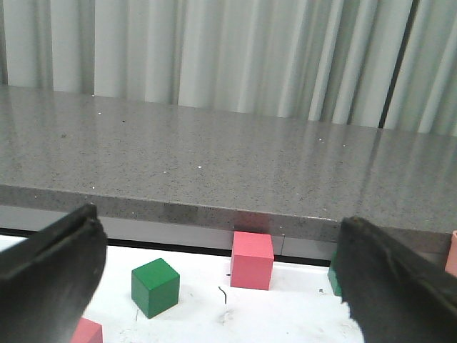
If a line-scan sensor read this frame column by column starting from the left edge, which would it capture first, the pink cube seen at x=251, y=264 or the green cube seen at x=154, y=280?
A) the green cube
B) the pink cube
A)
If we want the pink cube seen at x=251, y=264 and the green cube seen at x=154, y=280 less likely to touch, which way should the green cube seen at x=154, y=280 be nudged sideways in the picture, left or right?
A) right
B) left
B)
